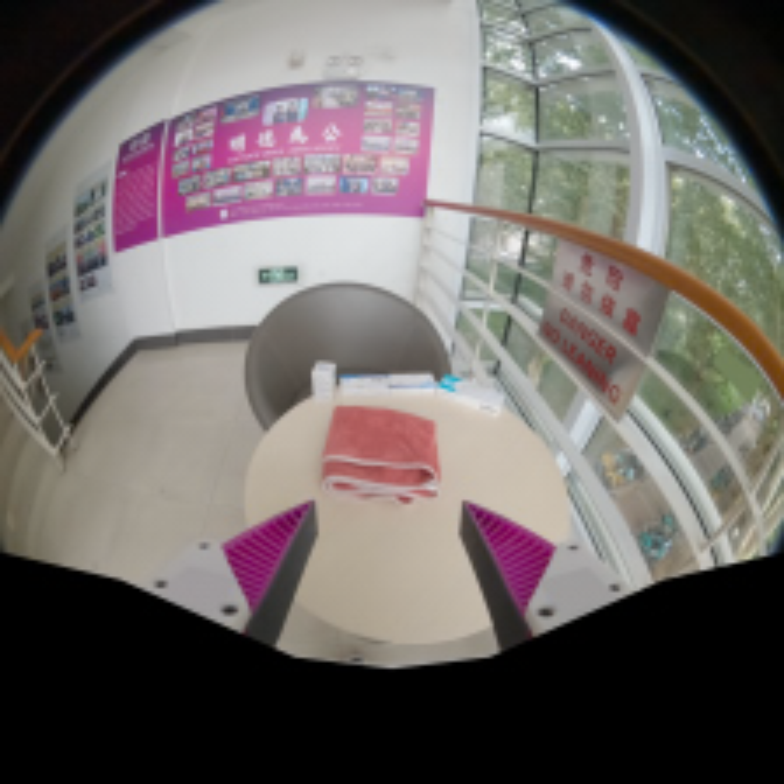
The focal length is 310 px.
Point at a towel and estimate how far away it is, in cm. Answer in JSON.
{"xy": [369, 453], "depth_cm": 49.8}
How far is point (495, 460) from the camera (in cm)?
55.3
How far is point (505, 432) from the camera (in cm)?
62.1
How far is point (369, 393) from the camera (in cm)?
69.3
